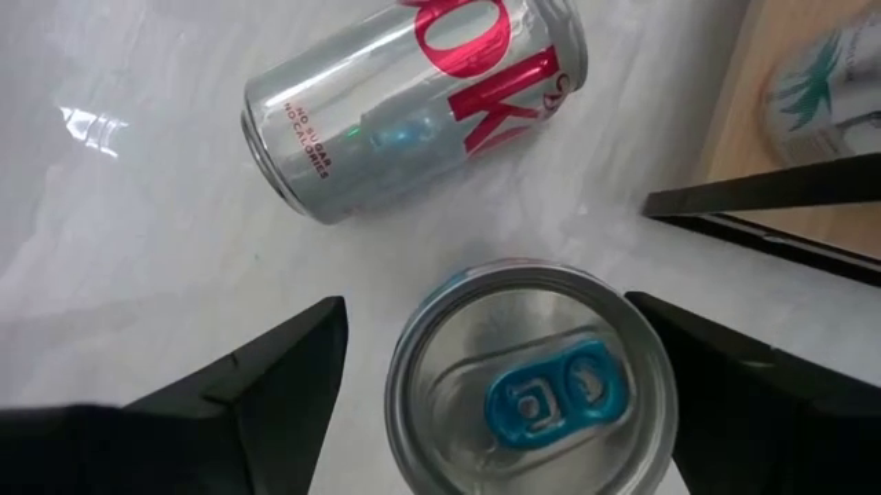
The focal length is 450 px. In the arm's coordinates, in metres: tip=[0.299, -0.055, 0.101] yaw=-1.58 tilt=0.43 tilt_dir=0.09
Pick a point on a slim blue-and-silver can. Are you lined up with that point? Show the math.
Slim blue-and-silver can: pixel (534, 378)
Going straight down, the gripper lands at: (482, 323)
Gap right in the image ≈ 0.007 m
Gap up in the image ≈ -0.006 m
Image right, in the arm's axes = (cos(yaw), sin(yaw)) = (cos(-1.58), sin(-1.58)) = (-0.009, -1.000)
Image up, in the arm's axes = (-sin(yaw), cos(yaw)) = (1.000, -0.009)
Move = gap right × image right + gap up × image up = 0.007 × (-0.009, -1.000) + (-0.006) × (1.000, -0.009) = (-0.006, -0.007) m
New position = tip + move = (0.299, -0.055) + (-0.006, -0.007) = (0.293, -0.062) m
Distance to move = √((-0.006)² + (-0.007)²) = 0.009 m
Lined up (within 0.02 m)? 0.009 < 0.02, so yes
